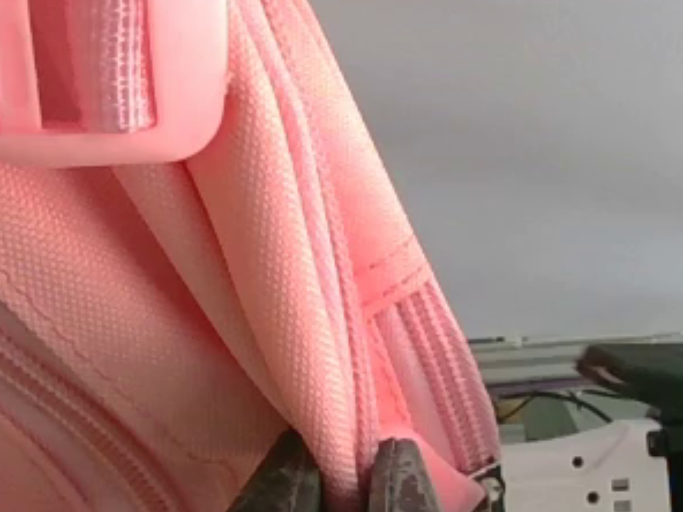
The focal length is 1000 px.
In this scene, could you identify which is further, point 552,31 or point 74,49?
point 552,31

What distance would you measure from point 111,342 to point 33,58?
4.0cm

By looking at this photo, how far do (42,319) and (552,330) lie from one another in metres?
0.766

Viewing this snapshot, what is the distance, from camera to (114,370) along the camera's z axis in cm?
14.0

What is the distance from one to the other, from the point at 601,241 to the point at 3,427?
0.692 m

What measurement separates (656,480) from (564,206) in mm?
331

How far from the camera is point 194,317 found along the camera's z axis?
0.146 m

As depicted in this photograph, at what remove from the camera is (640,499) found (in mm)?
461

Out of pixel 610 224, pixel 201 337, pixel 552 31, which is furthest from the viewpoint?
pixel 610 224

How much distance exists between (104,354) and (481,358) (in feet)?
2.441

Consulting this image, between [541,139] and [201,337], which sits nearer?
[201,337]

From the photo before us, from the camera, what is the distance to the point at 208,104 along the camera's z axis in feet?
0.416

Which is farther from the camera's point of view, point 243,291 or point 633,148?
point 633,148

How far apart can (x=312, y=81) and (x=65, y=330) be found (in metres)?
0.048

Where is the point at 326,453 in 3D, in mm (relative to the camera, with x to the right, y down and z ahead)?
(-2, 26, 129)

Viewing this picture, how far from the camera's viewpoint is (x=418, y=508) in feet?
0.352

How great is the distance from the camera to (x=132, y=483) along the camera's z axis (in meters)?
0.149

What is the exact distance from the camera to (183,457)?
14.8 centimetres

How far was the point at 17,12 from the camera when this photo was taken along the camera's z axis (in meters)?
0.125

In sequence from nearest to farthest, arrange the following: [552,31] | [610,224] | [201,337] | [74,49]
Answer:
[74,49] < [201,337] < [552,31] < [610,224]

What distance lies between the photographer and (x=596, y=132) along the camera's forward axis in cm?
71.0

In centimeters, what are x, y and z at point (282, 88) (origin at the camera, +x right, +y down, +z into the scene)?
(-0.7, -2.2, 13.1)

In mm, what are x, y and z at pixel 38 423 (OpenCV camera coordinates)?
(-43, 24, 144)
